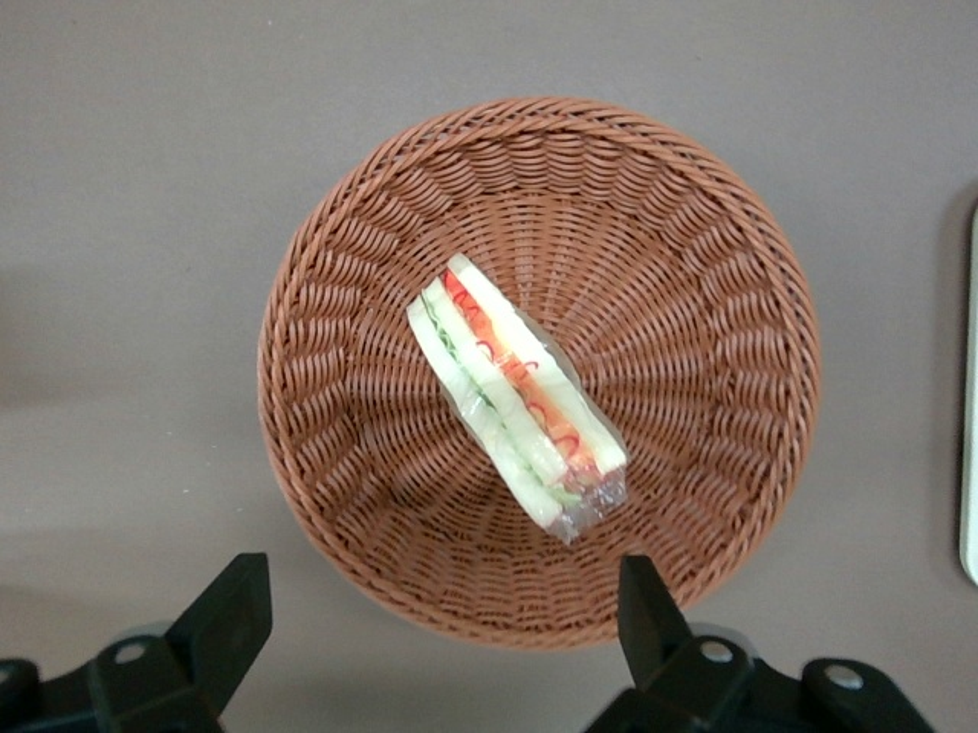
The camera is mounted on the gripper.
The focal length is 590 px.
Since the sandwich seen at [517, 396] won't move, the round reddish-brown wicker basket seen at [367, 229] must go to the right in the image to meet it.
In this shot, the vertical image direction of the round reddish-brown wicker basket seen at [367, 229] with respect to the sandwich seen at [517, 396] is up.
